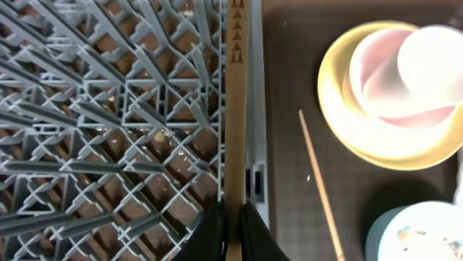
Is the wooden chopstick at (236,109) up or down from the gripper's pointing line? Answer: For pointing at the wooden chopstick at (236,109), the required vertical shift in gripper coordinates is up.
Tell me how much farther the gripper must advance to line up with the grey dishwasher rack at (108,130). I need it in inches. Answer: Estimated 7.2 inches.
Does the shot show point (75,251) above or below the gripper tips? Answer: Point (75,251) appears below the gripper tips in the shot.
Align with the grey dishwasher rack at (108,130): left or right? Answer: Looks like left.
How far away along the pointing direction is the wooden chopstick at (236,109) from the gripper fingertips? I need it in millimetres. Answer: I'd say 10 millimetres.
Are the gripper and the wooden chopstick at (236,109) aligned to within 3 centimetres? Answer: Nope
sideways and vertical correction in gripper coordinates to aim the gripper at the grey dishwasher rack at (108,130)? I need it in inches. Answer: Move the gripper 5.9 inches to the left and 2.1 inches down.
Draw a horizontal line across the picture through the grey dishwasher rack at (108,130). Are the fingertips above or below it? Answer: In the picture, the fingertips are below the grey dishwasher rack at (108,130).
